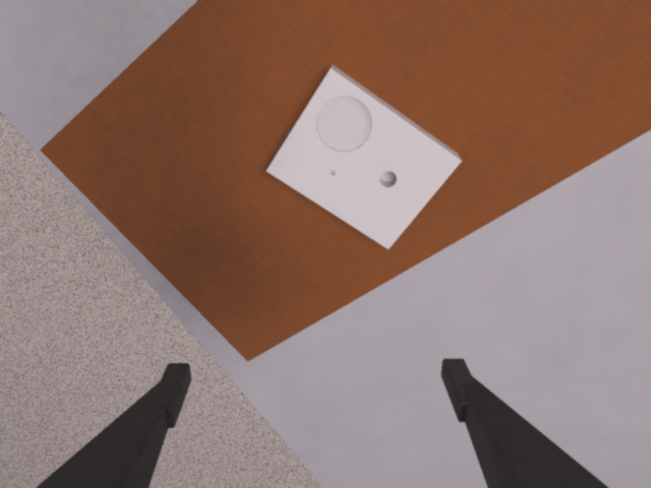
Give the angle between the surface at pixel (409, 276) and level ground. 1°.
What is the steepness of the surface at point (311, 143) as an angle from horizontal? 0°.
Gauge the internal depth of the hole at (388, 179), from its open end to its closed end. 1.5 centimetres.
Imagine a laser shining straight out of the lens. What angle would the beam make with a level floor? 63°.
